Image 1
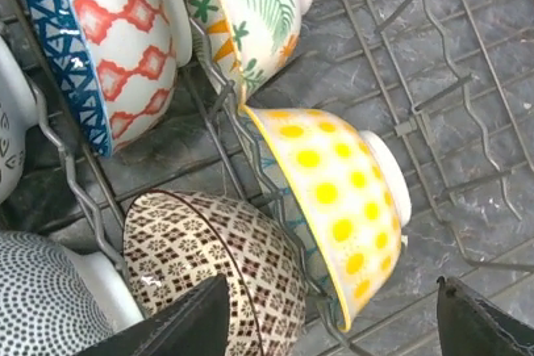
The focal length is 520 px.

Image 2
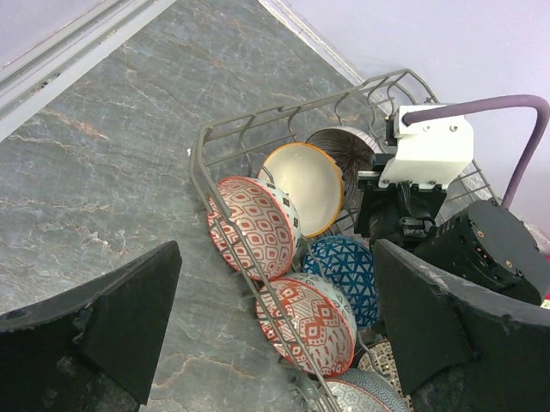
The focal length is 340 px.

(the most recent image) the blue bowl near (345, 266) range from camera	14.9 inches.
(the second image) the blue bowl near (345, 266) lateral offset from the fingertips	3.0 inches right.
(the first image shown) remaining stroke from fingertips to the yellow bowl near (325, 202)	2.3 inches.
